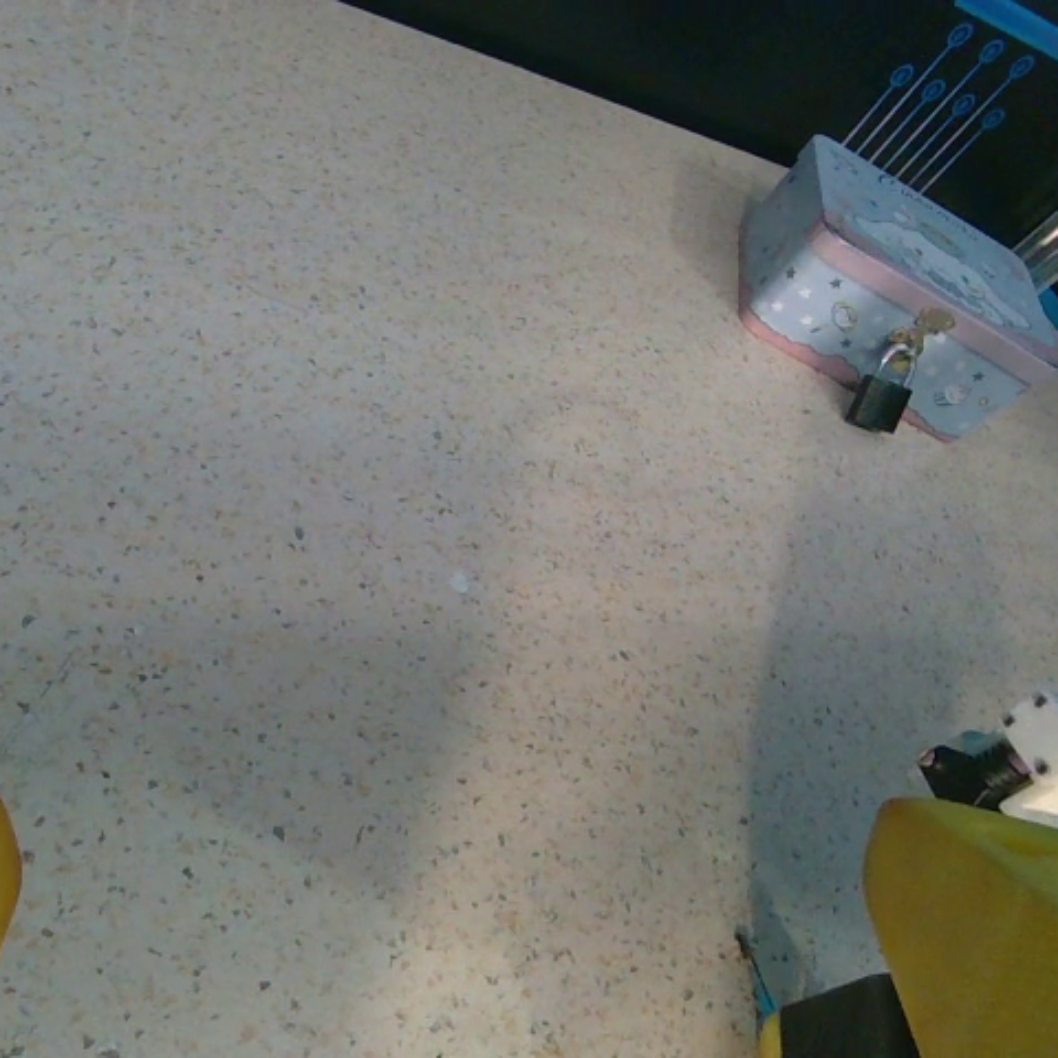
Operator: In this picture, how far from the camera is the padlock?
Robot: 19.7 inches
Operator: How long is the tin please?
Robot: 8.2 inches
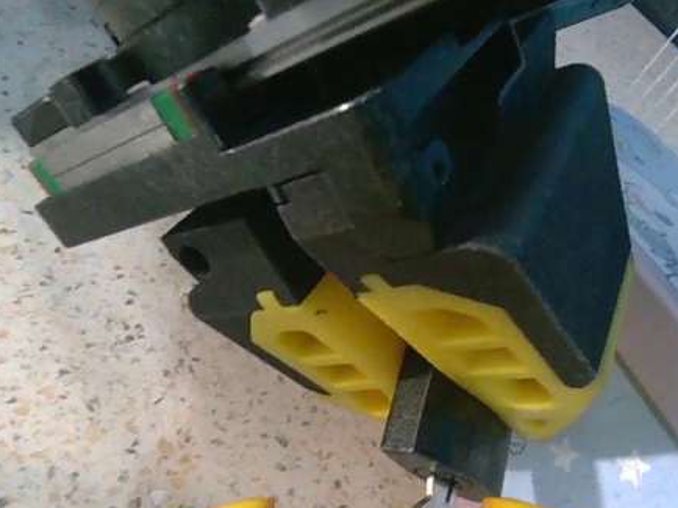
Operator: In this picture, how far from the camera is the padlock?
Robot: 4.2 inches
